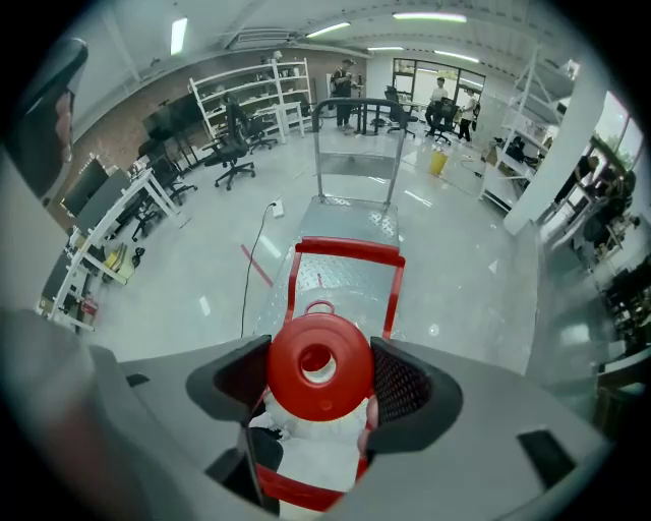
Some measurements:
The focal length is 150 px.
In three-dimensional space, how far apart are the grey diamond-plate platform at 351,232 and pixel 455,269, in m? Approximately 0.834 m
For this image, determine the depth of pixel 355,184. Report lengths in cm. Approximately 151.7 cm
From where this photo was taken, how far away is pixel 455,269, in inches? Approximately 36.8 in
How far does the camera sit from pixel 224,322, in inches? Approximately 34.5 in
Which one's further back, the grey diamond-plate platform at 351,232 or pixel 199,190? Pixel 199,190
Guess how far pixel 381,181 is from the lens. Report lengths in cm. Approximately 153.5 cm
